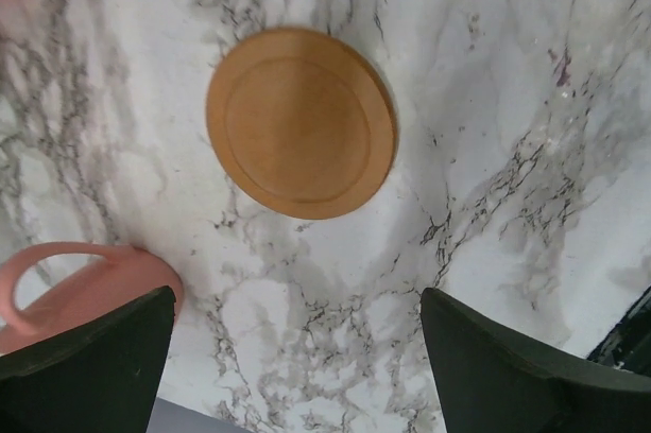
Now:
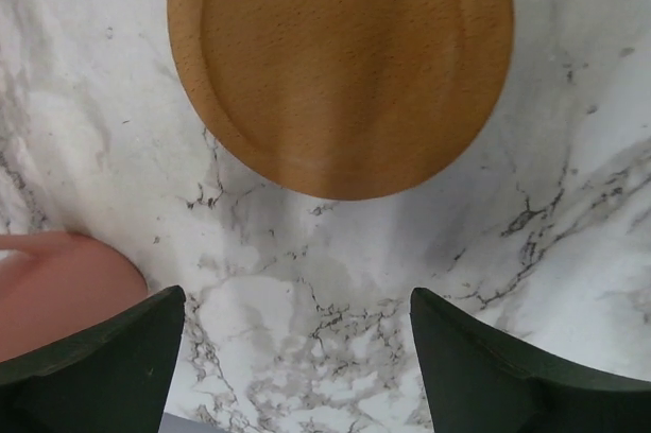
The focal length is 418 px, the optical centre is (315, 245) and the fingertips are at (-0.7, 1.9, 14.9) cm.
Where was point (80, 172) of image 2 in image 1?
[145, 204]
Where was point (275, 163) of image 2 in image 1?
[270, 196]
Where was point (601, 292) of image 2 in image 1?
[497, 285]
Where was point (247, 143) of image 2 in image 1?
[252, 183]
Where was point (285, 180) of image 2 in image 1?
[277, 207]
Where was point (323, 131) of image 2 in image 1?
[297, 175]
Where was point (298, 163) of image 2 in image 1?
[284, 196]
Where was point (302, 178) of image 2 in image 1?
[287, 206]
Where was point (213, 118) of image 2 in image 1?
[231, 168]
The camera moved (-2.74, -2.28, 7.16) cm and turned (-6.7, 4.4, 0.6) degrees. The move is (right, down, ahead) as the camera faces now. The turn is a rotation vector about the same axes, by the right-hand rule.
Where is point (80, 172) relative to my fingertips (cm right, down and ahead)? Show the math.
Same point in image 1: (145, 204)
Lens distortion: small
Without the rotation = (145, 204) rotated by (6.7, -4.4, -0.6) degrees = (102, 153)
Shift in x = 102 - 80 = 22 px
Pixels from centre = 102 - 315 = -213 px
Depth = (focal length × move right - pixels from centre × move ahead) / shift = (418 × (-2.74) - (-213) × 7.16) / 22 = (-1145.32 - (-1525.08)) / 22 = 379.76 / 22 = 17.3 cm
Right of the camera ≈ -9.9 cm
Down from the camera ≈ -3.0 cm
Offset = (right, down, depth) - fingertips = (-9.9, -3.0, 17.3) - (-0.7, 1.9, 14.9) = (-9.2, -4.9, 2.4) cm
Between the fingers? no
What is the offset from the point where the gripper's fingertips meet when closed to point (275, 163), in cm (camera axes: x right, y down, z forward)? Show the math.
Same point in image 1: (270, 196)
Lens distortion: small
Without the rotation = (270, 196) rotated by (6.7, -4.4, -0.6) degrees = (235, 145)
Shift in x = 235 - 275 = -40 px
Pixels from centre = 235 - 315 = -80 px
Depth = (focal length × move right - pixels from centre × move ahead) / shift = (418 × (-2.74) - (-80) × 7.16) / (-40) = (-1145.32 - (-572.8)) / (-40) = -572.52 / (-40) = 14.3 cm
Right of the camera = (x - centre x) × depth / focal length = (275 - 315) × 14.3 / 418 = -1.4 cm
Down from the camera = (y - centre y) × depth / focal length = (163 - 245) × 14.3 / 418 = -2.8 cm
Offset = (right, down, depth) - fingertips = (-1.4, -2.8, 14.3) - (-0.7, 1.9, 14.9) = (-0.7, -4.7, -0.6) cm
Between the fingers? no
